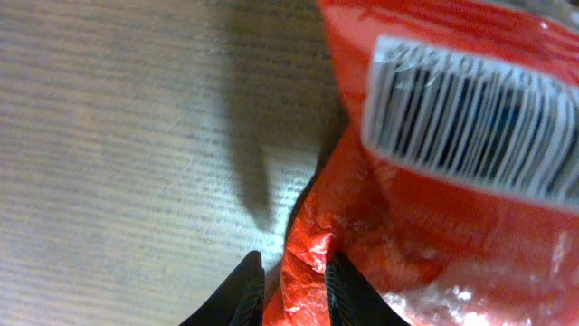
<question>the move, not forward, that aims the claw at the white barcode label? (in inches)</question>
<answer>right: 2.0; up: 1.9</answer>
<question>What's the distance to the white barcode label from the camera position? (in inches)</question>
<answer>3.1</answer>
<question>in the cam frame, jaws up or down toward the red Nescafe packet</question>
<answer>up</answer>
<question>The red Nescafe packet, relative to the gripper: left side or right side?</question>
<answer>right</answer>
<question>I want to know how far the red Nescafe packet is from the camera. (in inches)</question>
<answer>3.5</answer>
